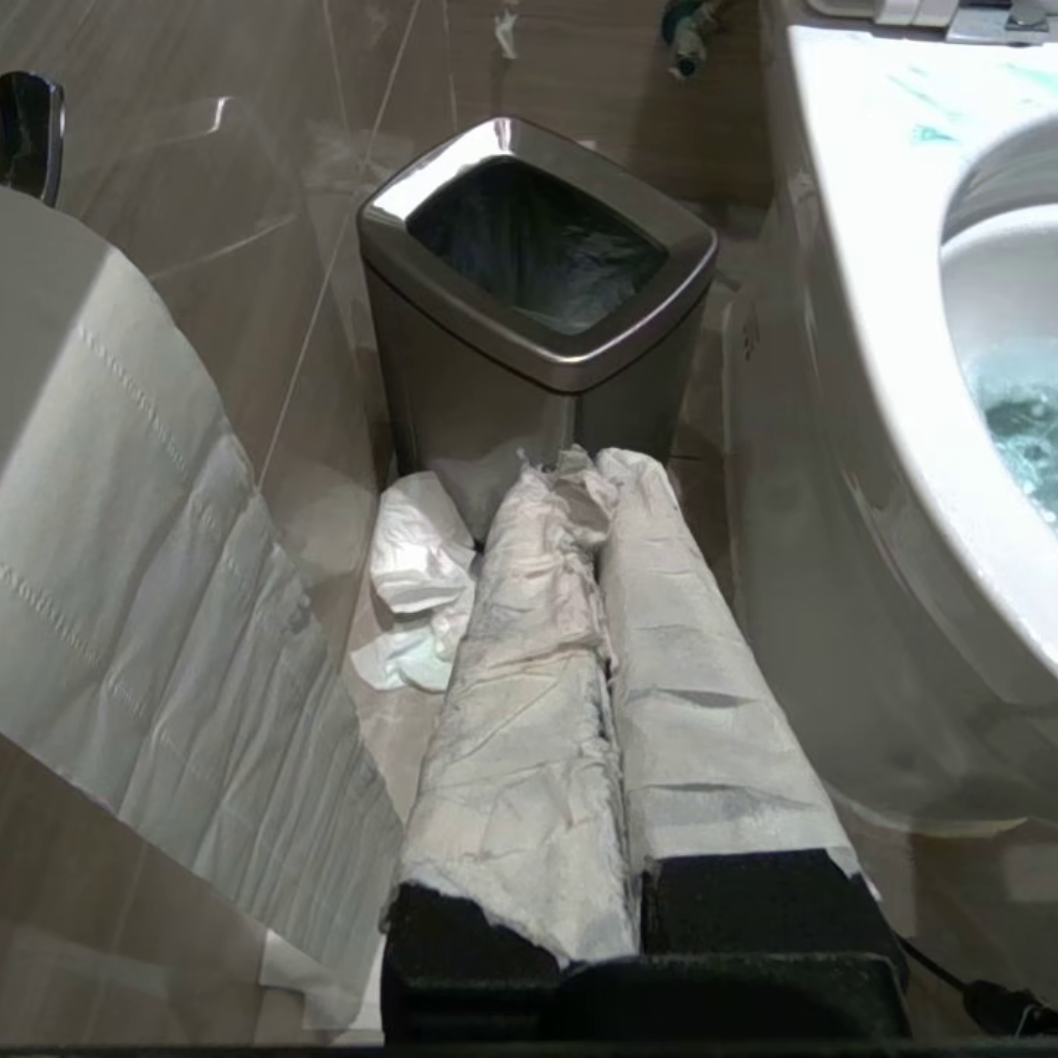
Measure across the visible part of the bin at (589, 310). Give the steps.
Real size ≈ 25.4 cm
Edge pixels: (379, 348), (706, 290)
Size in pixels = √((706 − 379)² + (348 − 290)²) = 332 px
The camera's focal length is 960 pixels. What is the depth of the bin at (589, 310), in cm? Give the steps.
Distance = focal length × real size ÷ size in pixels = 960 × 25.4 ÷ 332 = 73.4 cm
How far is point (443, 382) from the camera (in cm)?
73.6
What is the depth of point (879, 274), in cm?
48.5
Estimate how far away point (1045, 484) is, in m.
0.651
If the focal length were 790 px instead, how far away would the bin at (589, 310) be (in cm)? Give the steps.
Distance = focal length × real size ÷ size in pixels = 790 × 25.4 ÷ 332 = 60.4 cm
